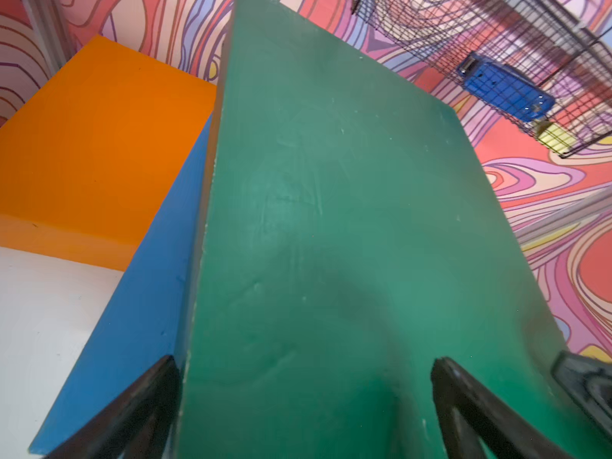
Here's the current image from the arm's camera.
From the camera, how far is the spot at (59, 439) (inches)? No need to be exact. 6 inches
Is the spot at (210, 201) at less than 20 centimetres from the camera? yep
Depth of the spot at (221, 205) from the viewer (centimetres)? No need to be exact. 11 centimetres
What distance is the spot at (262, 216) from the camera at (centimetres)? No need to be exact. 11 centimetres
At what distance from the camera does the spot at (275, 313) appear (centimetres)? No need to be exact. 10 centimetres
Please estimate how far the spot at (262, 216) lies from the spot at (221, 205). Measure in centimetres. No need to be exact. 2 centimetres
